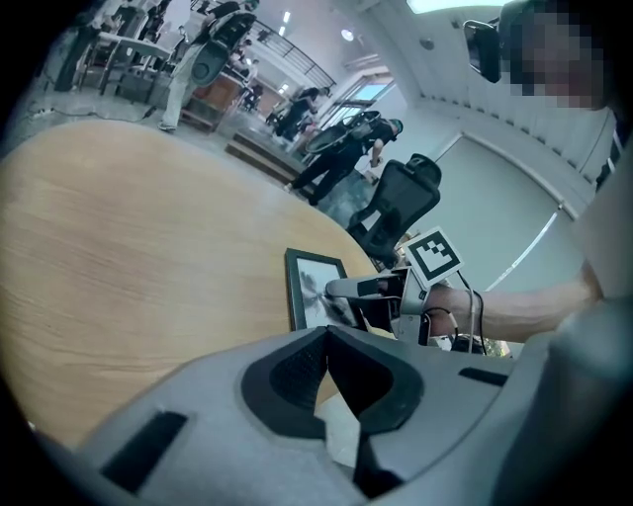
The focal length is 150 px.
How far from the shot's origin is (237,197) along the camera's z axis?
10.10 inches

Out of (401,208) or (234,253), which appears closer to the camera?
(234,253)

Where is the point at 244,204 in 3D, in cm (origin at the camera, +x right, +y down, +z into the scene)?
(-14.4, -9.2, 26.0)

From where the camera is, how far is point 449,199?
1.55 meters

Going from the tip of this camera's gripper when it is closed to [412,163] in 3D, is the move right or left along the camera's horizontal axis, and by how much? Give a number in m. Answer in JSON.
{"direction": "right", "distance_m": 0.595}

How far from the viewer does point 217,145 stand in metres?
1.33

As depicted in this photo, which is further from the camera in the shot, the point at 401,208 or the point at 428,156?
the point at 428,156

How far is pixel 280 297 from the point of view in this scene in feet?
0.63

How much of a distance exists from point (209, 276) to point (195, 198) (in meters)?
0.14

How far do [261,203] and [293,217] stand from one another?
0.09m

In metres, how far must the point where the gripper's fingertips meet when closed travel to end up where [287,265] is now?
0.14

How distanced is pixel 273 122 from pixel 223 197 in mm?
3832

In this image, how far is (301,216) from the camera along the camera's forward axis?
0.40 meters

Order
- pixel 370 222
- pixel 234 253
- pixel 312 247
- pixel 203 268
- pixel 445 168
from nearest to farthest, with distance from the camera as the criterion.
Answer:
pixel 203 268 < pixel 234 253 < pixel 312 247 < pixel 370 222 < pixel 445 168

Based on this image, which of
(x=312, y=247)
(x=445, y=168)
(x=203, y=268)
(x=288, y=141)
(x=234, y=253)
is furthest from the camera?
(x=288, y=141)

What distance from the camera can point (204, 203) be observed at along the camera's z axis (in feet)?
0.61

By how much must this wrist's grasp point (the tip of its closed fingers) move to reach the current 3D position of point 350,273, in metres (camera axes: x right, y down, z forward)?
(0.076, 0.006, 0.302)

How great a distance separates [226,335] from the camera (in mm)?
115

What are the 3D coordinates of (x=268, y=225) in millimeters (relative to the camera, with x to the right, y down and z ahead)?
(-99, -50, 271)

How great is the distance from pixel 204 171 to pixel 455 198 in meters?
2.41

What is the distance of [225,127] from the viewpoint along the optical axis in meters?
1.57

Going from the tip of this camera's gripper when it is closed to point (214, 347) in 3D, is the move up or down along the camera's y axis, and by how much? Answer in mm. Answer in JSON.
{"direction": "down", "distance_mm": 30}

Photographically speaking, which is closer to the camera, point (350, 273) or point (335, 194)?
point (350, 273)

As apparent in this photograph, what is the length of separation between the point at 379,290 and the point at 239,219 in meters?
0.24

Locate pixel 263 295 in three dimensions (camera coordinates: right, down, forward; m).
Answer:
(-0.071, 0.054, 0.176)

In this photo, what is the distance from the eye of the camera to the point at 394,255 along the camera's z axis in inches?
44.24
